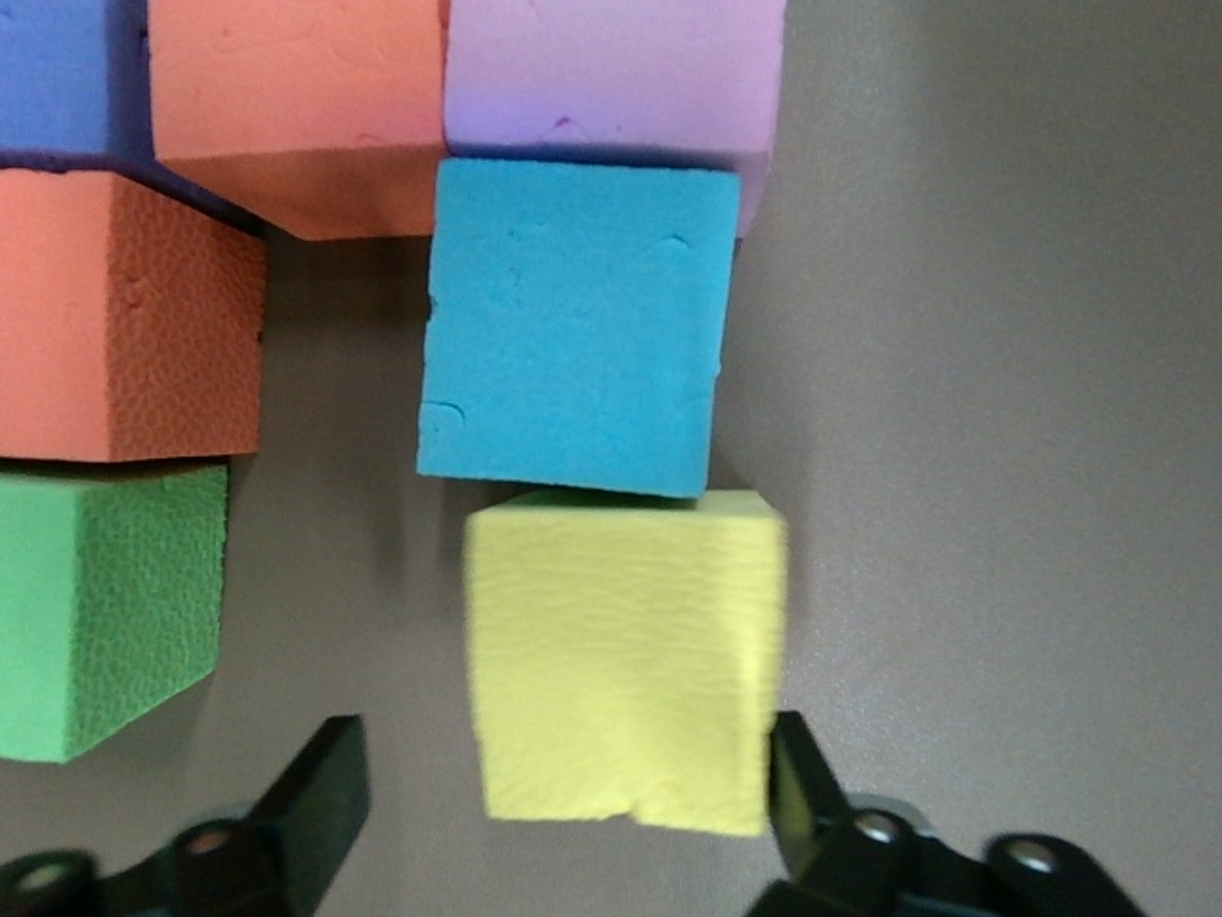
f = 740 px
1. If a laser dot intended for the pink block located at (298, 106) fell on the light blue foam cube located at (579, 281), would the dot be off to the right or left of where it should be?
Right.
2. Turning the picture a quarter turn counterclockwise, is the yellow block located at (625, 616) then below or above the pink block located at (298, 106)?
Above.
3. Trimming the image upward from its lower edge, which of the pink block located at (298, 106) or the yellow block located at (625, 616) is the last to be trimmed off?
The pink block.
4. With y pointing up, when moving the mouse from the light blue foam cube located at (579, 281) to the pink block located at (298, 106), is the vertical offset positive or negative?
Positive.
